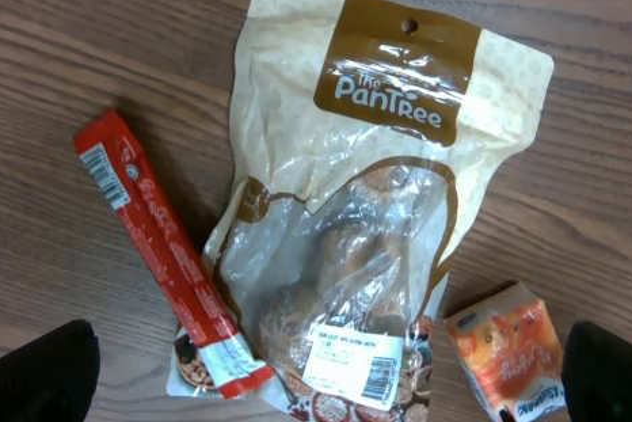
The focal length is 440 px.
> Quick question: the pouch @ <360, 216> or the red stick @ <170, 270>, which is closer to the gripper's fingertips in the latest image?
The pouch
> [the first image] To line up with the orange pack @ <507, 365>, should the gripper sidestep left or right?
Right
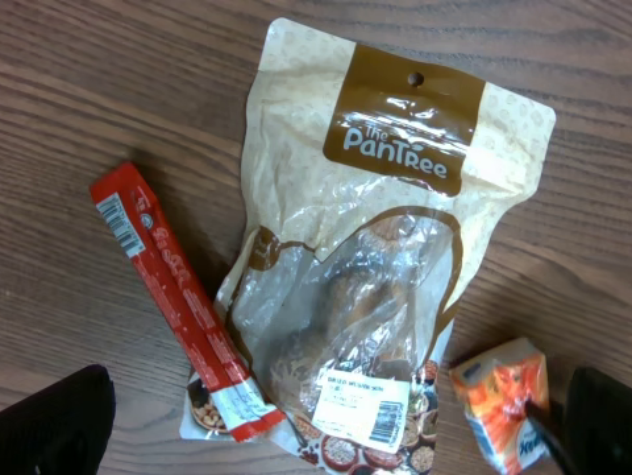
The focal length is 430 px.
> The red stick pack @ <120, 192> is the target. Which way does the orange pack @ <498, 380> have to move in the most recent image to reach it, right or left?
Left
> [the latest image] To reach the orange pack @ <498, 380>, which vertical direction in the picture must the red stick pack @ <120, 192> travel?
Down
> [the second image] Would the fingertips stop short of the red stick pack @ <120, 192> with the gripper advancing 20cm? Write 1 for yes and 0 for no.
0
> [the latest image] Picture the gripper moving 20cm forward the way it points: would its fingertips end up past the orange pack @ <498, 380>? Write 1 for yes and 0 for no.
1
